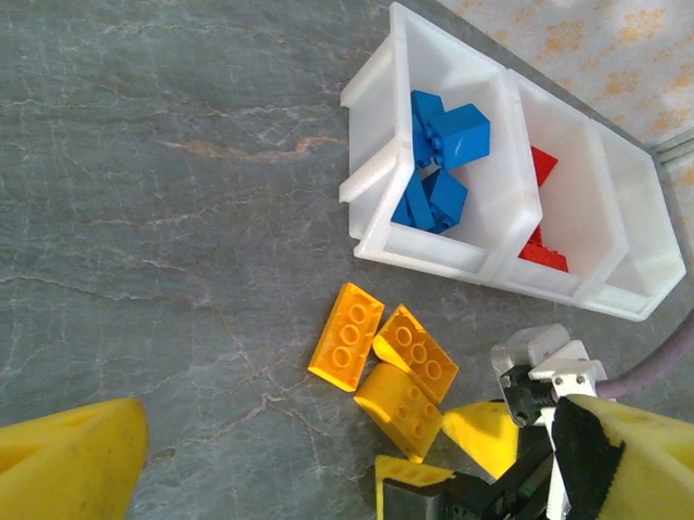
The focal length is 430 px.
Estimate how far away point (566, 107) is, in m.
0.40
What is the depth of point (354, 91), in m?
0.34
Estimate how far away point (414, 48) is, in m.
0.33
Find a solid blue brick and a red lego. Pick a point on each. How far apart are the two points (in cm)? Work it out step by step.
Solid blue brick: pixel (459, 132), depth ~ 32.1 cm
Red lego: pixel (543, 161), depth ~ 42.1 cm
Gap in the image plane ~ 11.2 cm
Depth gap = 42.1 - 32.1 = 10.0 cm
Distance = sqrt(gap in the image plane**2 + depth gap**2) = sqrt(11.2**2 + 10.0**2) = 15.0 cm
